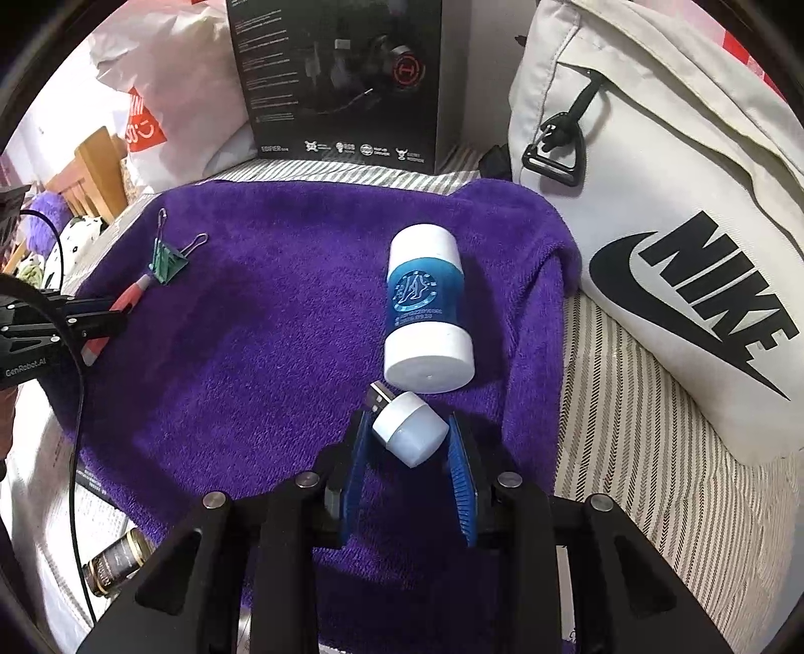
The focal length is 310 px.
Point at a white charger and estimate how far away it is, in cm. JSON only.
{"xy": [408, 427], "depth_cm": 10.7}
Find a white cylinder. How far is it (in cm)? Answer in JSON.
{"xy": [428, 341], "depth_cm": 10.9}
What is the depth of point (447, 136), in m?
0.239
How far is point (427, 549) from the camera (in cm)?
10.0
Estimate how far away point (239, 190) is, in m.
0.186
